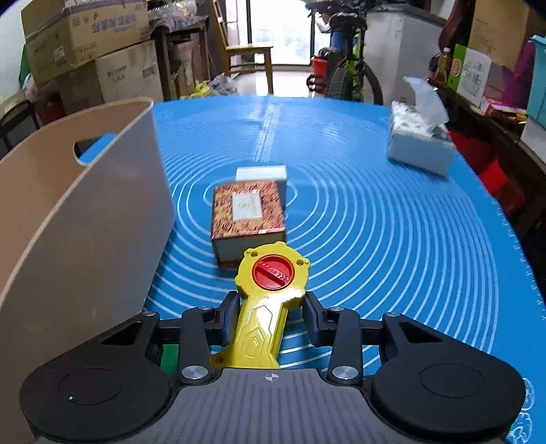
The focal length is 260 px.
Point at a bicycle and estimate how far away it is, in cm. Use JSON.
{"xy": [342, 87], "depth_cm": 52.1}
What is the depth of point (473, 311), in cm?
16.2
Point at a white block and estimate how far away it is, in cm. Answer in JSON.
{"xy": [275, 173], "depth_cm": 22.5}
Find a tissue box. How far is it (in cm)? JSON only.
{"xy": [416, 145], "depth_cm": 27.6}
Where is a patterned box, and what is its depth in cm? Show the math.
Pixel: (247, 210)
Edge pixels: (211, 227), (283, 218)
Apparent size = √((283 − 211)² + (227 − 218)²) = 73 px
True size ≈ 5.2 cm
Depth = focal length × true size / apparent size = 260 × 5.2 / 73 = 18.5 cm
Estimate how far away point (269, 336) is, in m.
0.111
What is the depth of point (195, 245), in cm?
21.6
